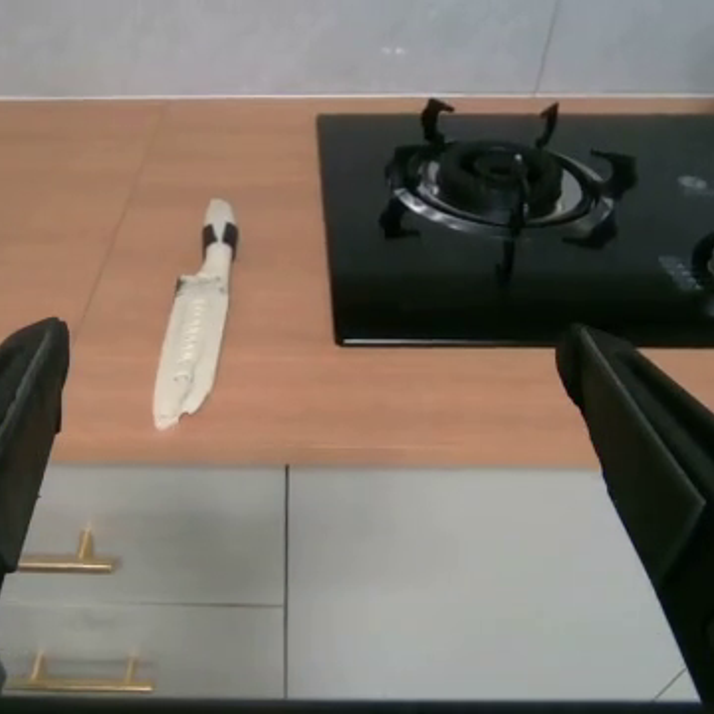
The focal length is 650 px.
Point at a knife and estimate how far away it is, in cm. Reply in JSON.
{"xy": [201, 304], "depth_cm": 45.8}
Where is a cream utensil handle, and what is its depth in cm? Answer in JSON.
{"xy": [82, 564], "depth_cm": 53.5}
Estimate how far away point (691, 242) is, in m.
0.526
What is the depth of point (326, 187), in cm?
57.9
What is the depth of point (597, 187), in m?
0.588
